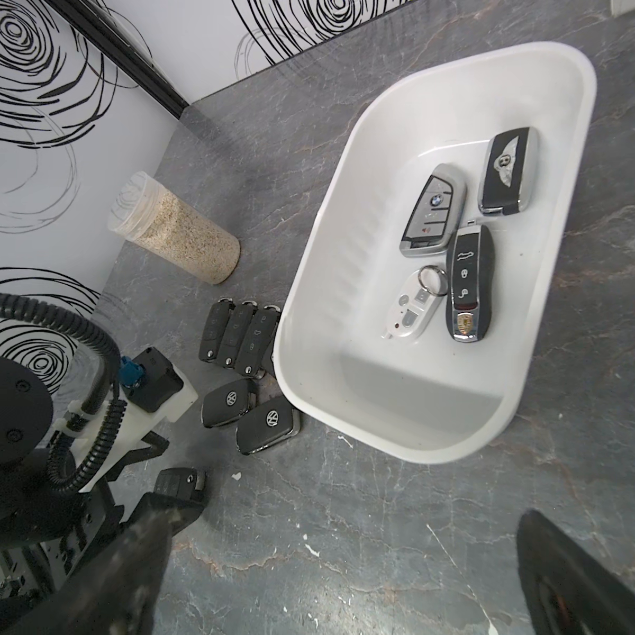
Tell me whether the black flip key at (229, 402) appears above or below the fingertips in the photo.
Above
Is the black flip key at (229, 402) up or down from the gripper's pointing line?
Down
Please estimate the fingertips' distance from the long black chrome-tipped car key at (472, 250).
About 194 millimetres
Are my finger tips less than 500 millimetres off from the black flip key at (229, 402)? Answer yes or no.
Yes
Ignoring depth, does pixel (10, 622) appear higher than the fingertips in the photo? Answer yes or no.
No
